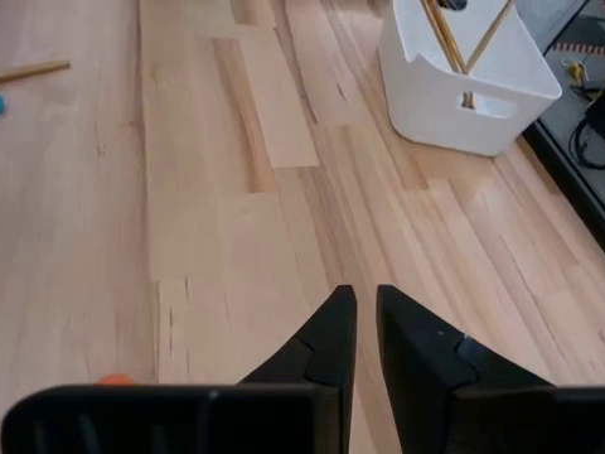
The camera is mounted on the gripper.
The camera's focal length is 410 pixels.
**Question:** How far is it, along the gripper's heading, from the fingertips to the white bin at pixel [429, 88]?
**Answer:** approx. 27.3 centimeters

**Question:** What left/right and up/down correction puts the white bin dead ahead of the jaws?
**Answer:** 7.1 centimeters to the right, 4.6 centimeters up

